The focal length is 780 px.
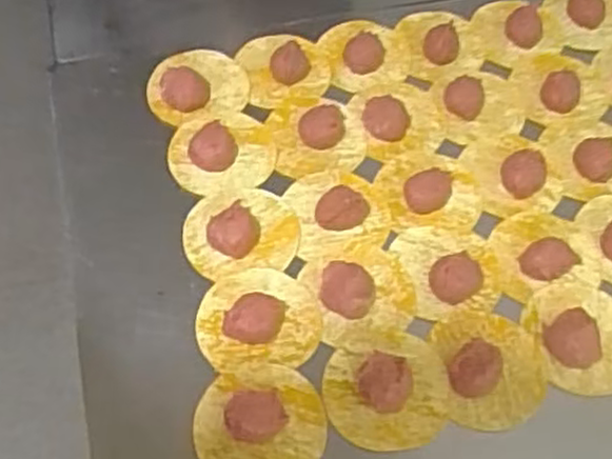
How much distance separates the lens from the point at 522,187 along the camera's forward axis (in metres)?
0.60

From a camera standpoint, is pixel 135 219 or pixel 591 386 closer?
pixel 591 386

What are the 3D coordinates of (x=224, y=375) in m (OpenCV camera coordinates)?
(-0.054, 0.097, 0.519)

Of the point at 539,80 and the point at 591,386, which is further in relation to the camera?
the point at 539,80

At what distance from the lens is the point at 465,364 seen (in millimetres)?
512

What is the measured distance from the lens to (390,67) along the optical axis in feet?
2.20

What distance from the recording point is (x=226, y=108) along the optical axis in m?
0.64

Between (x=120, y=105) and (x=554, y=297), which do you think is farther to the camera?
(x=120, y=105)

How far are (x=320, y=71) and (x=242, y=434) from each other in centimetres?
31.9

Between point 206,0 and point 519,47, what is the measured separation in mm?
287

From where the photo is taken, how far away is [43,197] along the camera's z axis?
1.49m

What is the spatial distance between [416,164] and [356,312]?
0.472 ft

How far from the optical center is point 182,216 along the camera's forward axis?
59.5 cm

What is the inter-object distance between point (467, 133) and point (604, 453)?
0.26 metres

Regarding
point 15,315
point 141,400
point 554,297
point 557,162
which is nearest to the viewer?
point 141,400

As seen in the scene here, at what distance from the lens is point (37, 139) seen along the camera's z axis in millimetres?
1557

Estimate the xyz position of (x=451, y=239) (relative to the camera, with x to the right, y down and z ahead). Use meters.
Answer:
(0.107, 0.007, 0.580)

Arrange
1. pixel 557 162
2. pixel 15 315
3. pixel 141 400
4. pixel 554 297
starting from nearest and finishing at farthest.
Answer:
pixel 141 400
pixel 554 297
pixel 557 162
pixel 15 315

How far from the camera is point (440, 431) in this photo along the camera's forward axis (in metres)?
0.50

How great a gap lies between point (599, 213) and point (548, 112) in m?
0.10

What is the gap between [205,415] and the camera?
1.651 feet

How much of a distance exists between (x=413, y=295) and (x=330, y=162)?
5.01 inches

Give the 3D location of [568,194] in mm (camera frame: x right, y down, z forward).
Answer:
(201, -27, 604)
